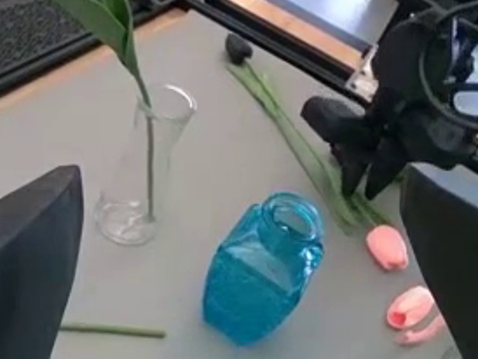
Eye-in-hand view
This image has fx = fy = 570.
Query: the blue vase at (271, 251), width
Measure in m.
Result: It's about 0.063 meters across.
